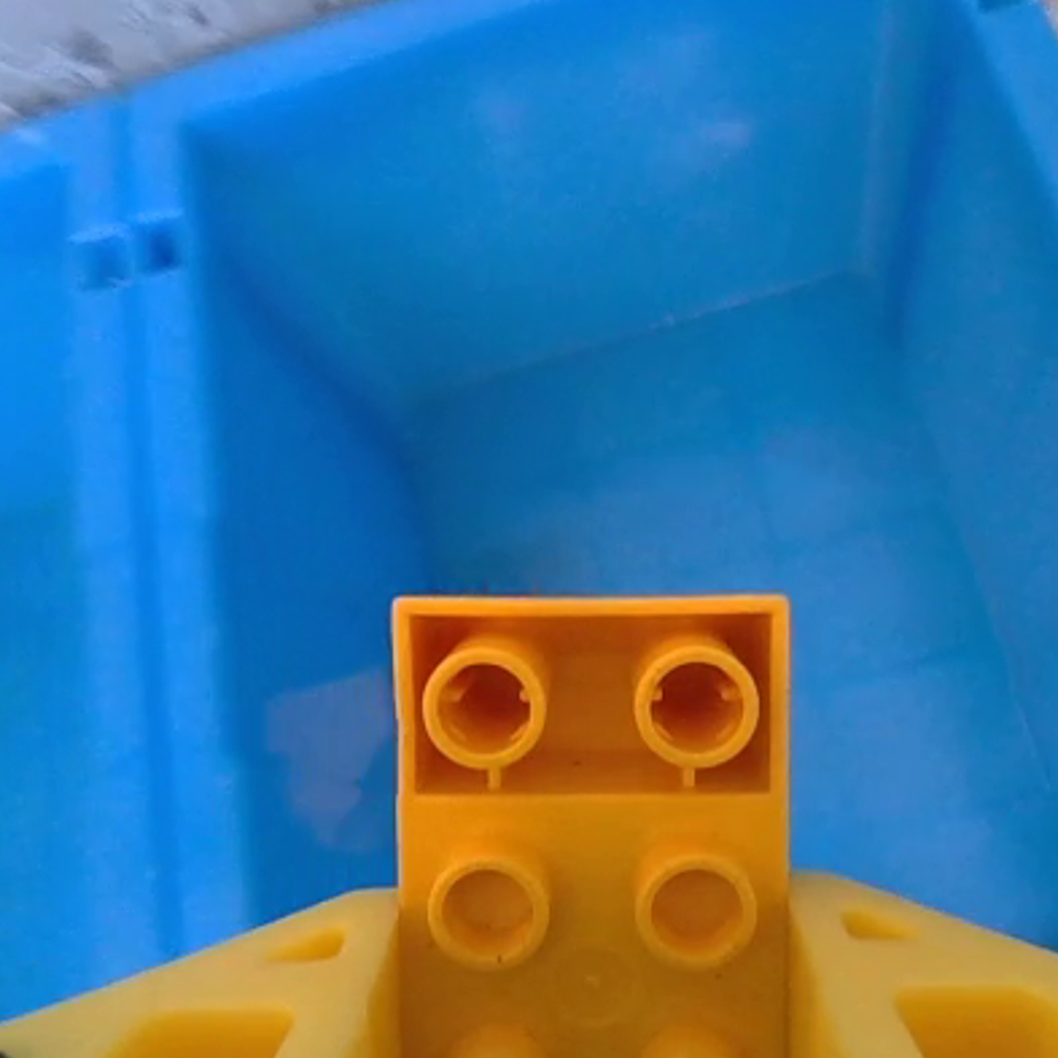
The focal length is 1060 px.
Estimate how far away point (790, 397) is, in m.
0.262
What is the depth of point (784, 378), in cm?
26.3
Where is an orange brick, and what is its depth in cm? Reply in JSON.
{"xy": [590, 806], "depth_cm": 8.1}
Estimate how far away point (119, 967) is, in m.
0.138
